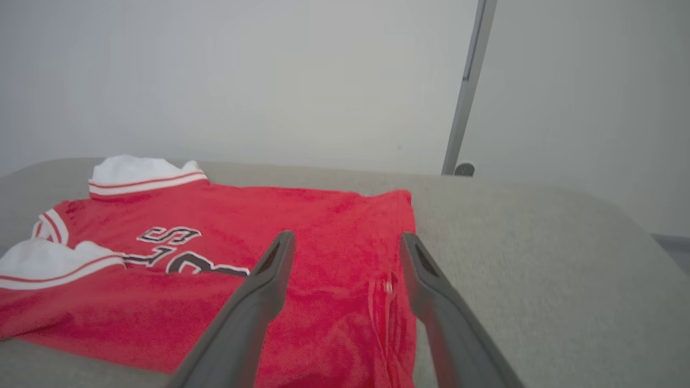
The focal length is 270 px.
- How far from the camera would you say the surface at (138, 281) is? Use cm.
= 22.8
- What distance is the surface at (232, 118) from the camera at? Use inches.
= 23.3
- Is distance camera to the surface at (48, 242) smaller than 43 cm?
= yes
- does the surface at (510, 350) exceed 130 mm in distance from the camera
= yes
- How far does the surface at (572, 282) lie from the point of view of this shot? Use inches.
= 9.5
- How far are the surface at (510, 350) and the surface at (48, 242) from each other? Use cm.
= 45.5
